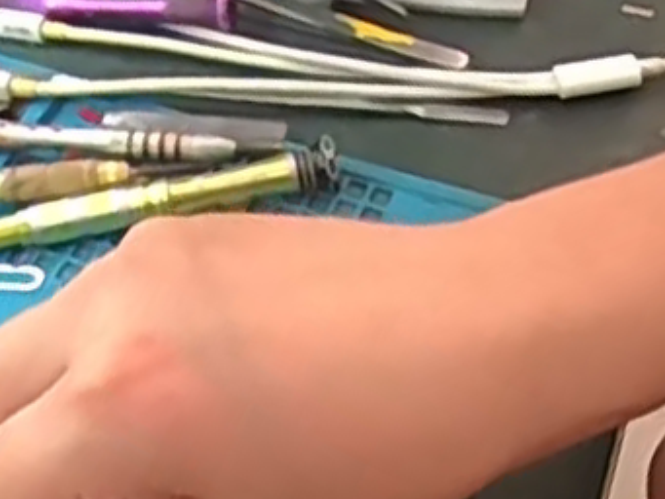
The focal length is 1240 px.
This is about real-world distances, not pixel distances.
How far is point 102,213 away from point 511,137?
125mm

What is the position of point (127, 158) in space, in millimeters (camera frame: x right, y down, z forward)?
(-60, -27, 368)

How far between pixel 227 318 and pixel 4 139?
0.167 meters

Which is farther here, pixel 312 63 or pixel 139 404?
pixel 312 63

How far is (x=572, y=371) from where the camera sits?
9.34 inches

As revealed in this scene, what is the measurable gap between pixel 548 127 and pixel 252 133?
0.298ft

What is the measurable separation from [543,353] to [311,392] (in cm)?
4.5

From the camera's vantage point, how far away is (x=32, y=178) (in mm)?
359

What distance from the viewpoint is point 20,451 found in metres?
0.229

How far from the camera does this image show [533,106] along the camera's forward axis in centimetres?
38.2

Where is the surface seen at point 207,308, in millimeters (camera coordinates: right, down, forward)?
(-23, 11, 230)

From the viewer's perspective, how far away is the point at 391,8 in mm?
402

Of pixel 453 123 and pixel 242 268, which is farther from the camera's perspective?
pixel 453 123

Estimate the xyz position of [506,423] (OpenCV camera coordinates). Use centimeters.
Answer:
(3.3, 3.3, 23.6)

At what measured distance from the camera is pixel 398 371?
0.232 metres

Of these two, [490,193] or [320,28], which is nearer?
[490,193]

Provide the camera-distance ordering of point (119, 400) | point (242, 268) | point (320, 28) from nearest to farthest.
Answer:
1. point (119, 400)
2. point (242, 268)
3. point (320, 28)

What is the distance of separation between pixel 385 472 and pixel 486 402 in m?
0.023

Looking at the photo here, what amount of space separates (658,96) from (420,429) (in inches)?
7.38

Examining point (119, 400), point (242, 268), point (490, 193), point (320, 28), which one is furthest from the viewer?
point (320, 28)

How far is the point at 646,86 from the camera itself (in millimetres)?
380

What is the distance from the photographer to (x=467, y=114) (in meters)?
0.384

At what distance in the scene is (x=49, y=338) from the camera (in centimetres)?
24.0
